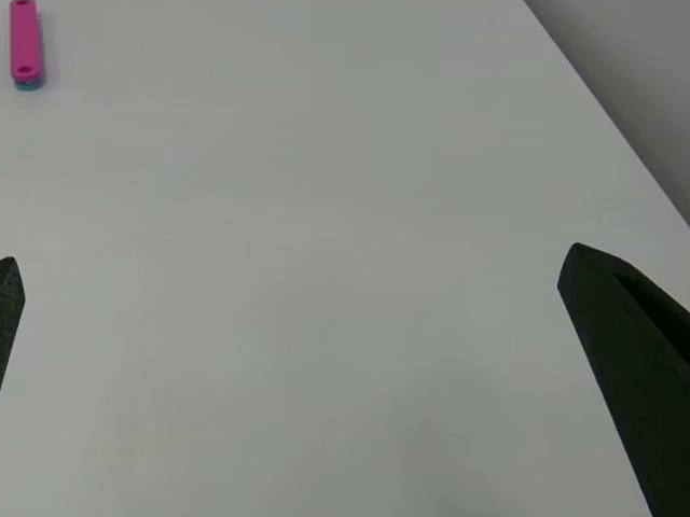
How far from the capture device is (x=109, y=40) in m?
0.51

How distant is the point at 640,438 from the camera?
0.11m

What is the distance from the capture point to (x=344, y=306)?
0.32m

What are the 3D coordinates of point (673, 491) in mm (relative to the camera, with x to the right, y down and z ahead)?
(45, 32, 102)

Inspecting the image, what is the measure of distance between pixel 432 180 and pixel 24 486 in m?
0.27

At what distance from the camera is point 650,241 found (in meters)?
0.38

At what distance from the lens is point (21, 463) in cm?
23.4

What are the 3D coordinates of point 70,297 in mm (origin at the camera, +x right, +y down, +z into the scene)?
(-123, 17, 300)

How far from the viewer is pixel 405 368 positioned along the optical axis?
0.29 m

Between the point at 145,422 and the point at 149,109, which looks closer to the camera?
the point at 145,422

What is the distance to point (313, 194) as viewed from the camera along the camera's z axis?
15.08 inches

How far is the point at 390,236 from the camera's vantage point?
1.185 feet

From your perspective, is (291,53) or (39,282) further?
(291,53)

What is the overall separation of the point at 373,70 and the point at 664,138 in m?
0.19

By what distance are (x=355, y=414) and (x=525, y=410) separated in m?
0.07

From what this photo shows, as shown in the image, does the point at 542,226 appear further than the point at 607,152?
No

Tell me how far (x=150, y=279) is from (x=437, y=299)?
131 millimetres

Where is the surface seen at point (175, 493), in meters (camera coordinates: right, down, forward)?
(-0.059, 0.082, 0.234)

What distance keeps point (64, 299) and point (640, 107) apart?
1.303 ft

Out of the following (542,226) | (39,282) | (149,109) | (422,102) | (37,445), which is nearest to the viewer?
(37,445)

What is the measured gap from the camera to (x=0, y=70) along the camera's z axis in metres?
0.46

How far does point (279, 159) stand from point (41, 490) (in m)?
0.23

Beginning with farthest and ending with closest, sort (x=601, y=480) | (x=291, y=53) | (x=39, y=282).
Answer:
1. (x=291, y=53)
2. (x=39, y=282)
3. (x=601, y=480)
